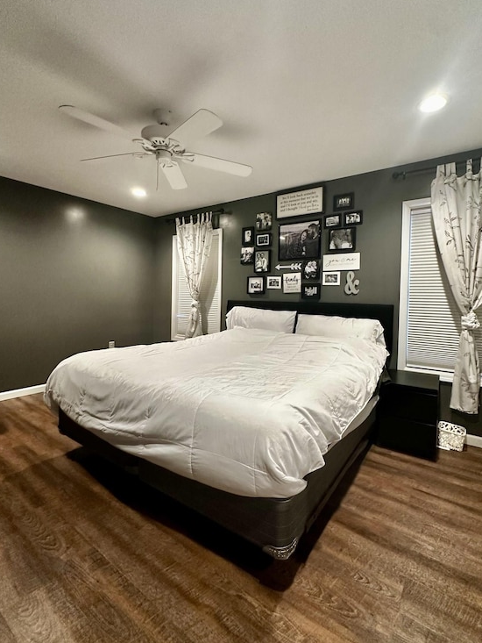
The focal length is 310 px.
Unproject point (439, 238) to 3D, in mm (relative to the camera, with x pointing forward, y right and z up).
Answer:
(2747, 1865, 789)

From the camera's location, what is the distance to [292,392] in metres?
1.67

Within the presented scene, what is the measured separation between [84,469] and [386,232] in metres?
3.47

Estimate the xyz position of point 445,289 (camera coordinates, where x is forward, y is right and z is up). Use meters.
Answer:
(2.87, 1.99, 0.32)

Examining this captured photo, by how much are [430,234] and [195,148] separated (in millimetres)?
2410

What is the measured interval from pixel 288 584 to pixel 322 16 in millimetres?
2642

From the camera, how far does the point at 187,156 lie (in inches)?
89.9

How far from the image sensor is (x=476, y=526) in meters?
1.79

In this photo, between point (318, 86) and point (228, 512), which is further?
point (318, 86)

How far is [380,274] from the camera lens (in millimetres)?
3184

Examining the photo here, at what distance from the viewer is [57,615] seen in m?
1.35

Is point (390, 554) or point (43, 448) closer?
point (390, 554)

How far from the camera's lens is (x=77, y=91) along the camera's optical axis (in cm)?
199

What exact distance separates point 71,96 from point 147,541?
2787 millimetres

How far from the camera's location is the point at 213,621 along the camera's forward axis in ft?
4.30

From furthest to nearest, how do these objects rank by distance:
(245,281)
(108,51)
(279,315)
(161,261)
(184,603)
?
(161,261) → (245,281) → (279,315) → (108,51) → (184,603)

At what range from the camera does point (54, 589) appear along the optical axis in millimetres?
1462

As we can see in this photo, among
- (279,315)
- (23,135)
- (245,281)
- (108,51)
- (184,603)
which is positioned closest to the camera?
(184,603)

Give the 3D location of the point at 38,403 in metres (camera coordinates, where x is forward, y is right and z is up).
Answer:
(3.75, -2.35, -0.93)

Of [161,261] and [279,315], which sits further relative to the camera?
[161,261]

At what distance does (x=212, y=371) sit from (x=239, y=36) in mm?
1901

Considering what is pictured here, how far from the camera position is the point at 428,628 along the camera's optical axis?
1257 mm

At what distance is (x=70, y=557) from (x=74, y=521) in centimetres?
27
